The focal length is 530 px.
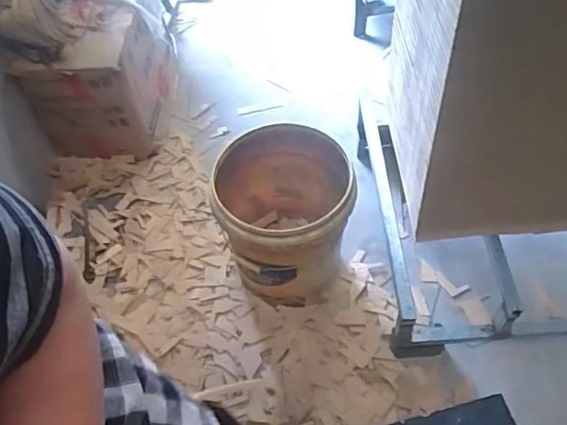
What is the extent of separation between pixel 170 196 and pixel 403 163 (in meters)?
0.73

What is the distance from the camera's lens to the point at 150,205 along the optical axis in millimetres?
1600

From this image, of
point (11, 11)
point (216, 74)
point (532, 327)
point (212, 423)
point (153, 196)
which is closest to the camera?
point (212, 423)

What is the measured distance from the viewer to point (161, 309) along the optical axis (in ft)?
4.60

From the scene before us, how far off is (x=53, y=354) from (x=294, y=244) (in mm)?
833

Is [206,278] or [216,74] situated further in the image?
[216,74]

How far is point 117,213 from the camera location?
5.081ft

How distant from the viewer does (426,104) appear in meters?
1.05

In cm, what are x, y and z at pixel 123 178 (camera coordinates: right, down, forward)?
(-49.6, -10.7, 165.0)

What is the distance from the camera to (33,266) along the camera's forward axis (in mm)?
264

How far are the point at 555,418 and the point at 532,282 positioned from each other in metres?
0.34

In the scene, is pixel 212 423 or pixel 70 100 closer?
pixel 212 423

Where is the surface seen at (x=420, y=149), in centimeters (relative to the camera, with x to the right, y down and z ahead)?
(28.8, -13.3, 111.5)

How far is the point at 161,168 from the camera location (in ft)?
5.55

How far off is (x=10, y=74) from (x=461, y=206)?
3.995ft

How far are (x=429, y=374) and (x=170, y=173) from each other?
966mm

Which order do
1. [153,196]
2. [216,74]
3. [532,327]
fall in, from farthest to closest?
[216,74]
[153,196]
[532,327]

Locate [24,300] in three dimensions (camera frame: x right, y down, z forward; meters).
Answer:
(-0.124, 0.042, 0.254)

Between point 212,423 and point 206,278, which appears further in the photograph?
point 206,278

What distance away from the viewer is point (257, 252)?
1139 millimetres

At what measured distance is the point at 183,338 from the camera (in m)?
1.35

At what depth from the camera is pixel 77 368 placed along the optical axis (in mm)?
293

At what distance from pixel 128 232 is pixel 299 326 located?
569mm
